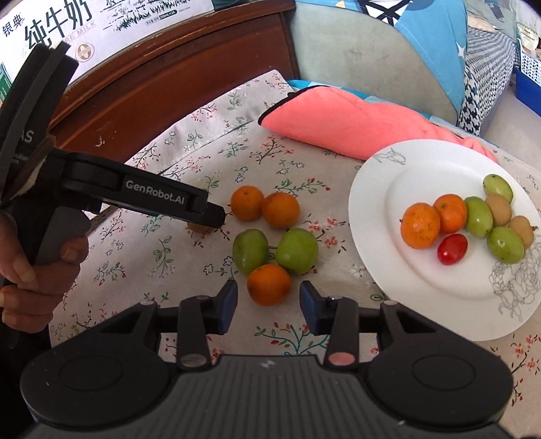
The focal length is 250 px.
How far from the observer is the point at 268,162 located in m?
0.275

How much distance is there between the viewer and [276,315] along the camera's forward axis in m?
0.169

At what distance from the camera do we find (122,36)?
0.250 m

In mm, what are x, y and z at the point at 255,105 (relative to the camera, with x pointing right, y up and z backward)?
(-18, 195, -370)

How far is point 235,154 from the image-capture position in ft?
0.994

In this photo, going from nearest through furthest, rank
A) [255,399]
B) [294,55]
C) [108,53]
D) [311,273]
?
[255,399] < [311,273] < [108,53] < [294,55]

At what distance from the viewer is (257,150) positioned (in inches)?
11.66

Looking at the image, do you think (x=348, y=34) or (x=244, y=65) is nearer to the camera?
(x=348, y=34)

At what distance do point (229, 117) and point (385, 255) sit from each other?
299 millimetres

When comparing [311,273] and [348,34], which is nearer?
[311,273]

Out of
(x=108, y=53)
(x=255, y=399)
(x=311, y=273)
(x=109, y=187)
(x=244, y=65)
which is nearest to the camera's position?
(x=255, y=399)

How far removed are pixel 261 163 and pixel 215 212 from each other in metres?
0.118

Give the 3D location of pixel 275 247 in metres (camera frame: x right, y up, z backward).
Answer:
(0.007, -0.017, -0.205)

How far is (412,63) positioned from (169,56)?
1.135ft

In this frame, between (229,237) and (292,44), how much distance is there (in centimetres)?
42.0

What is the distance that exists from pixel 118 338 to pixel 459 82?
1.372 feet

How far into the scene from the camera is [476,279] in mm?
137

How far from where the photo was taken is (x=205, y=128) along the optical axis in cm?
34.9

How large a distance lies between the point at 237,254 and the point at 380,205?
122 mm

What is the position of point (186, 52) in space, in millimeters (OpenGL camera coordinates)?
(-118, 257, -291)

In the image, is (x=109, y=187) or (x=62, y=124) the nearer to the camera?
(x=109, y=187)

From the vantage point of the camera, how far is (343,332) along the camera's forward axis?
0.069 meters

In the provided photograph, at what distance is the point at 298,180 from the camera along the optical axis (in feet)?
0.811
